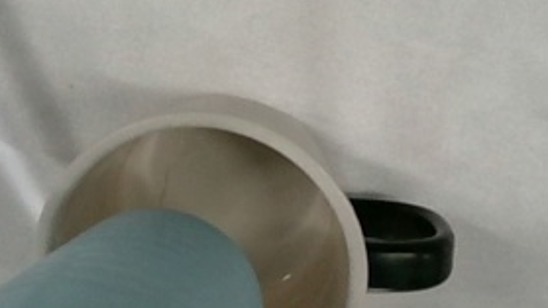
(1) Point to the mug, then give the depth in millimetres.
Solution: x=311, y=226, 290mm
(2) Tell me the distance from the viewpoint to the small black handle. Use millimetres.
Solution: The small black handle sits about 257mm away.
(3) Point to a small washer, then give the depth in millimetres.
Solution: I can't answer that: there isn't a small washer in the photo.
